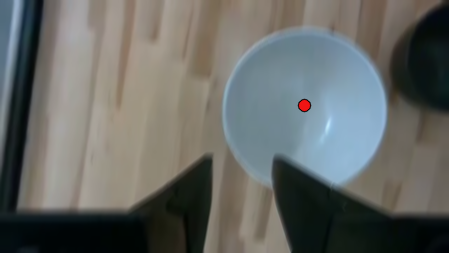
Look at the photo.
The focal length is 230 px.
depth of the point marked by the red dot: 27.0 cm
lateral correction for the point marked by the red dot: Right
